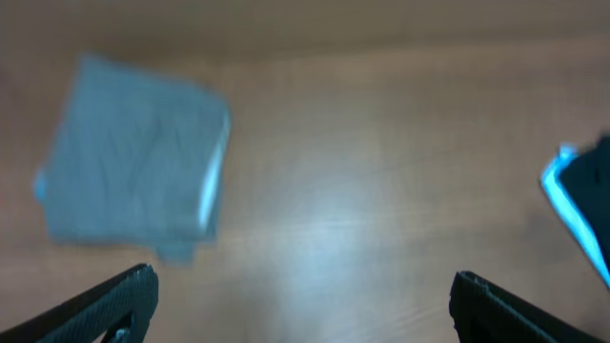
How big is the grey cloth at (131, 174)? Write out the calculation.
Physical span ≈ 28.2 cm
Edges: (120, 243), (148, 73)
Apparent span = √((148 − 120)² + (243 − 73)²) = 172 px
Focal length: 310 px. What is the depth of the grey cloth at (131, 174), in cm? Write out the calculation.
Depth = focal length × physical span ÷ apparent span = 310 × 28.2 ÷ 172 = 50.8 cm
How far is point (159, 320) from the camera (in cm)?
47.4
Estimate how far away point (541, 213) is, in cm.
58.6
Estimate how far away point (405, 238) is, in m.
0.550
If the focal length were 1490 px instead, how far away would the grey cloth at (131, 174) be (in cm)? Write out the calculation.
Depth = focal length × physical span ÷ apparent span = 1490 × 28.2 ÷ 172 = 244.3 cm
